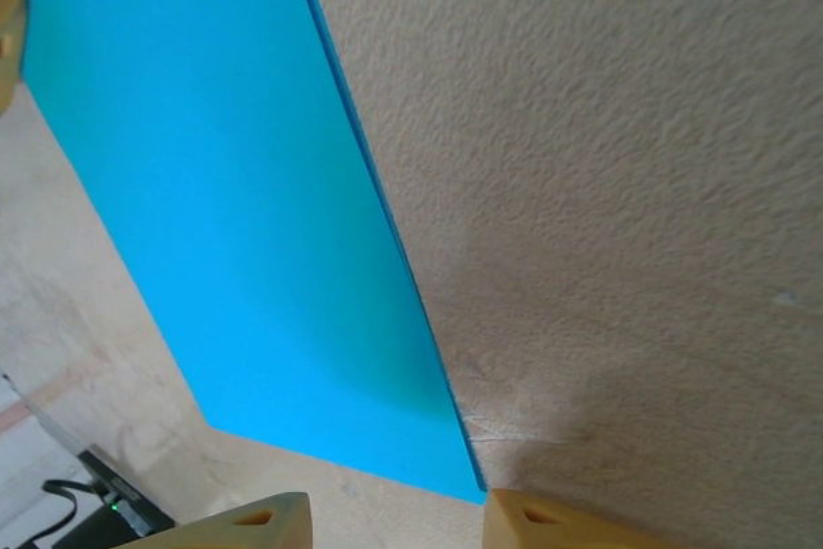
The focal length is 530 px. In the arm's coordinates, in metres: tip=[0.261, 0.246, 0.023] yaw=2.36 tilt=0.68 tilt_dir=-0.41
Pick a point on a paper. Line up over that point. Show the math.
Paper: pixel (237, 244)
Going straight down, the gripper lands at: (447, 457)
Gap right in the image ≈ -0.052 m
Gap up in the image ≈ 0.029 m
Image right, in the arm's axes = (cos(yaw), sin(yaw)) = (cos(2.36), sin(2.36)) = (-0.710, 0.704)
Image up, in the arm's axes = (-sin(yaw), cos(yaw)) = (-0.704, -0.710)
Move = gap right * image right + gap up * image up = -0.052 * (-0.710, 0.704) + 0.029 * (-0.704, -0.710) = (0.017, -0.057) m
Target = tip + move = (0.261, 0.246) + (0.017, -0.057) = (0.278, 0.189) m
Length of the move = sqrt(0.017^2 + (-0.057)^2) = 0.059 m
Lined up already (within 0.02 m)? 0.059 >= 0.02, so no
